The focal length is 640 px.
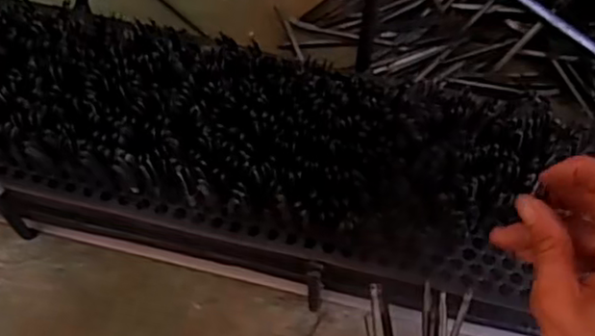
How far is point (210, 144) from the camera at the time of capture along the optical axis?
385 mm

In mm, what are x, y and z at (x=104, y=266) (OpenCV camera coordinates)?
(-141, 72, 476)

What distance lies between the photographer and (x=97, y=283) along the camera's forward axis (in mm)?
469

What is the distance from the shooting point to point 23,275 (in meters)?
0.472

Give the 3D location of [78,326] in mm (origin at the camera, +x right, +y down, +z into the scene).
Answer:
(-152, 110, 453)

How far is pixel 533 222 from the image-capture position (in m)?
0.317

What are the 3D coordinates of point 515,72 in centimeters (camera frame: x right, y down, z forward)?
(18.5, -8.1, 54.1)

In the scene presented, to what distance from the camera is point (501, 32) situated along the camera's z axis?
1.791ft

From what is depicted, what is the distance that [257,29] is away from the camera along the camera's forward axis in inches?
22.71

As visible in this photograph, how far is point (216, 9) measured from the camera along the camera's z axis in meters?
0.586

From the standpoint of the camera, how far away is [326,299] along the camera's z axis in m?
0.464

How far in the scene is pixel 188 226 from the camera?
397 mm

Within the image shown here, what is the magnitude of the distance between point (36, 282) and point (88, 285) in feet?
0.126
